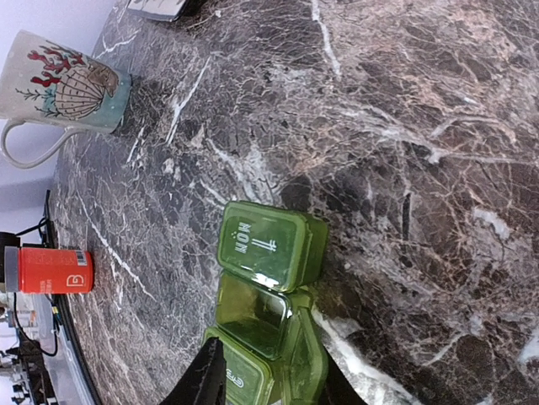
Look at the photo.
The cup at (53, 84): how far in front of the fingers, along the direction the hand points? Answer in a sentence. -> The gripper's remaining advance to be level with the cup at (53, 84) is 0.167m.
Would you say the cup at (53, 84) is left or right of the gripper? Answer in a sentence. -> Relative to the gripper, the cup at (53, 84) is on the left.
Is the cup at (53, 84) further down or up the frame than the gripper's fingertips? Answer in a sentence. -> The cup at (53, 84) is further up in the frame.
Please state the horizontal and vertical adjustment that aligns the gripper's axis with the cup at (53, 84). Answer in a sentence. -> The in-plane displacement from the gripper axis to the cup at (53, 84) amounts to 0.193m left and 0.098m up.
